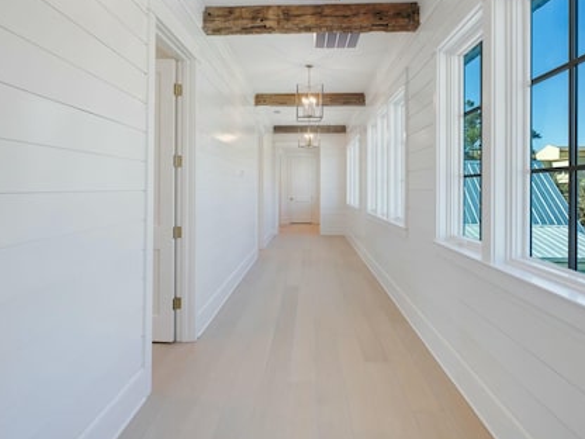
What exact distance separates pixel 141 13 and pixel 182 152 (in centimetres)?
116

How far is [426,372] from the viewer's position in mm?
2692

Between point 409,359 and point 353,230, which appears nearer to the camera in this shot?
point 409,359

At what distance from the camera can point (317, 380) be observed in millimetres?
2582

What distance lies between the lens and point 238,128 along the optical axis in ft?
16.9

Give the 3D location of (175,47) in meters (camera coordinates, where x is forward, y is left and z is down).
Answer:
(2.76, 0.83, -1.22)

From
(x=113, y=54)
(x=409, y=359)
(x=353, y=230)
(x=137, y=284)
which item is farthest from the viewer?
(x=353, y=230)

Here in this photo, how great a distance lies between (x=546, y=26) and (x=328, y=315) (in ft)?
9.43

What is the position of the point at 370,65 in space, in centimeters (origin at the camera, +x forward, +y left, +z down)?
(489, -98, -194)

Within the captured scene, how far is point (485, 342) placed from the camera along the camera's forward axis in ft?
7.01

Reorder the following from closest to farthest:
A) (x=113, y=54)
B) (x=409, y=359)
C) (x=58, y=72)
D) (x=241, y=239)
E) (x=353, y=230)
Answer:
(x=58, y=72) → (x=113, y=54) → (x=409, y=359) → (x=241, y=239) → (x=353, y=230)

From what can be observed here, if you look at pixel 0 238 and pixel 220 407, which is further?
pixel 220 407

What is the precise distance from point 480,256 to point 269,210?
7.21 meters

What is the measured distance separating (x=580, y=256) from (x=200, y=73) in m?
2.89

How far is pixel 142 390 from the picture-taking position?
2350 millimetres

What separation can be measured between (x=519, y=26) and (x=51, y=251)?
230cm

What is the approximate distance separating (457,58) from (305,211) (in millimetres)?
9998

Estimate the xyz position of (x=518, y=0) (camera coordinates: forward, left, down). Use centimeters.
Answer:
(189, -112, -108)

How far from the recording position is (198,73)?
3224 mm

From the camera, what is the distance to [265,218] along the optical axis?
8.52 m

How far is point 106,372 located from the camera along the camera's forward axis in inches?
77.0

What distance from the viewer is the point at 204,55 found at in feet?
11.2
